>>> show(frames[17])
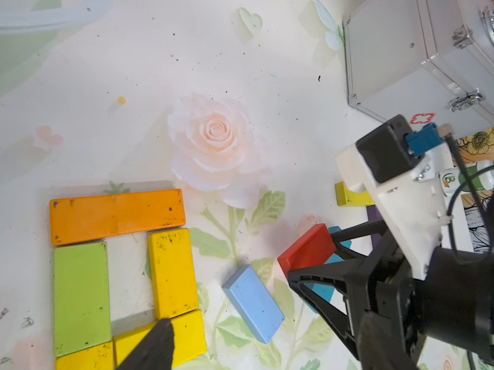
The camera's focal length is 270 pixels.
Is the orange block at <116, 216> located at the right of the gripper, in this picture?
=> No.
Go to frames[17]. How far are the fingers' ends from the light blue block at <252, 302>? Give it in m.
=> 0.154 m.
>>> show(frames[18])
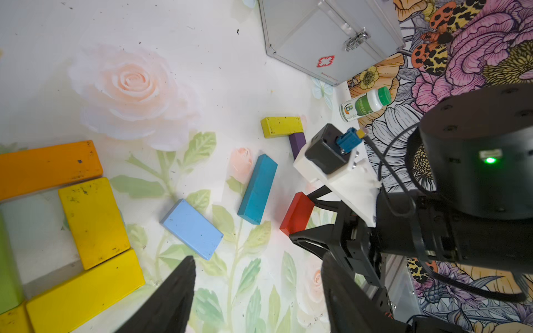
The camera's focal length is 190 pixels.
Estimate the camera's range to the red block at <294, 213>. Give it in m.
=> 0.262 m.
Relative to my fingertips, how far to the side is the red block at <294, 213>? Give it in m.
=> Right by 0.047 m.
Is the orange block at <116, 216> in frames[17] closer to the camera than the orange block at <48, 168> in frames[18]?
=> No.
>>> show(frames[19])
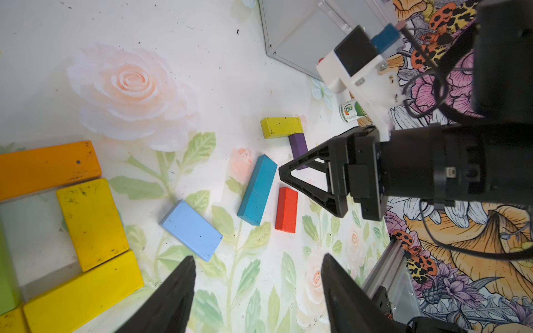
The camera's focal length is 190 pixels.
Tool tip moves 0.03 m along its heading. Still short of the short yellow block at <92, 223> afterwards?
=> Yes.
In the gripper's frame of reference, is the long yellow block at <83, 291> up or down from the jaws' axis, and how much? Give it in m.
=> Down by 0.050 m.
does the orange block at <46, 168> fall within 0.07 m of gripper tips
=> No.
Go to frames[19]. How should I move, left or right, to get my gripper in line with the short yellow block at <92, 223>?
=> Left.
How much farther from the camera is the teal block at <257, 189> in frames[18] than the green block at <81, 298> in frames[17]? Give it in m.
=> 0.077 m.
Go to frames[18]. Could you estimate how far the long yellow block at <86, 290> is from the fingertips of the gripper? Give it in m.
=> 0.137 m.
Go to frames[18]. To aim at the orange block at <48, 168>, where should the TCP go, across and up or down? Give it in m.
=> Left by 0.155 m; up by 0.022 m.
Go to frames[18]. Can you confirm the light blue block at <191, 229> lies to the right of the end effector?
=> No.
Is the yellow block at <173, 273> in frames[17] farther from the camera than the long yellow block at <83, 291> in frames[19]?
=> Yes.
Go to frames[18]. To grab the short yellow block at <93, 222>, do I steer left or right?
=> Left.
